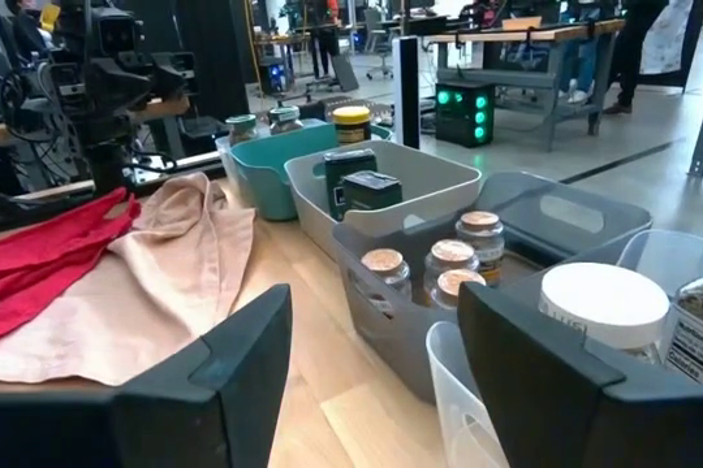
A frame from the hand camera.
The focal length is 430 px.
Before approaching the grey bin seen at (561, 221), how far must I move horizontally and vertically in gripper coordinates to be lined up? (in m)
0.18 to the right; 0.06 down
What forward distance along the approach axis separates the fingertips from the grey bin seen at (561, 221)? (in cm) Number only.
24
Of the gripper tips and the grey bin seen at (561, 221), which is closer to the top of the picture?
the grey bin seen at (561, 221)
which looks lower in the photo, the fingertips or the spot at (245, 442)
the spot at (245, 442)
